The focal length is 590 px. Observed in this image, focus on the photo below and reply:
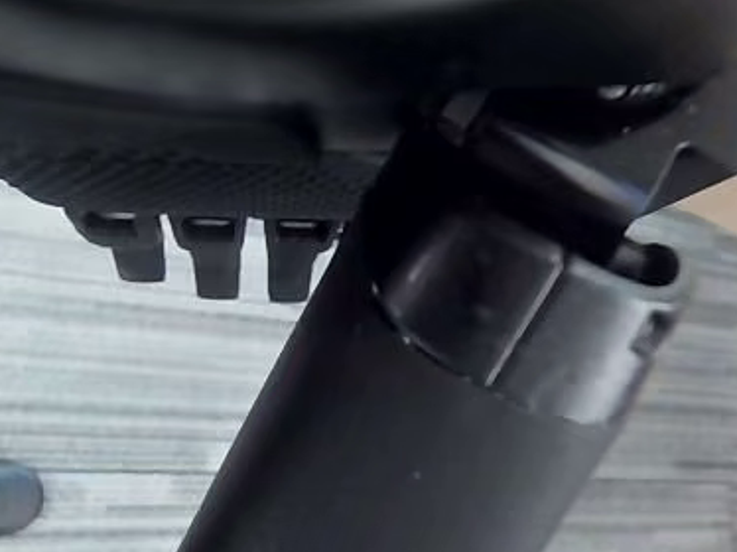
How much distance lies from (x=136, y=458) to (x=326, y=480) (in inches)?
22.09

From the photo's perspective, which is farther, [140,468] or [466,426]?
[140,468]

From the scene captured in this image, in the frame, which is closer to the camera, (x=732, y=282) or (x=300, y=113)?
(x=300, y=113)

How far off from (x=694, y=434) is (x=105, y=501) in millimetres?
790

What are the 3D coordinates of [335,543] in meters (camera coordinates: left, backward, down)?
(0.003, -0.054, 0.026)

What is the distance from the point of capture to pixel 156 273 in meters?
0.135

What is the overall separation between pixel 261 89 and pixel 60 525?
22.86 inches

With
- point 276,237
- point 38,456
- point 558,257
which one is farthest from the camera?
point 38,456

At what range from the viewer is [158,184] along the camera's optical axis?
0.081 meters

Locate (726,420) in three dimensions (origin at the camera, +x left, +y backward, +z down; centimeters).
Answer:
(-51.5, -89.5, 21.4)

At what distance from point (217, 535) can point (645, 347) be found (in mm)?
46

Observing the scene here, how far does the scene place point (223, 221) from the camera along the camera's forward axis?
11.3 centimetres

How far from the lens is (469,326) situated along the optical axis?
0.051 metres

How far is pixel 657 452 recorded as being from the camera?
0.825 m

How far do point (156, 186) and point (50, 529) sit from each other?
54.7cm

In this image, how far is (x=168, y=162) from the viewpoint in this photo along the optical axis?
0.071 metres

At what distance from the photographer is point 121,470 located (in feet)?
1.747

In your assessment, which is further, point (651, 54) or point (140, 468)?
point (140, 468)

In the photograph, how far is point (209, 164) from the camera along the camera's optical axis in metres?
0.073

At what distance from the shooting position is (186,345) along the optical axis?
59.4cm

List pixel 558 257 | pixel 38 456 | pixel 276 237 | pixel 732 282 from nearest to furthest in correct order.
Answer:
pixel 558 257
pixel 276 237
pixel 38 456
pixel 732 282

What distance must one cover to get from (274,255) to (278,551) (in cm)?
8.4

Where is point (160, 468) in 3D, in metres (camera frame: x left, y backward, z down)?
(0.209, -0.549, 0.190)
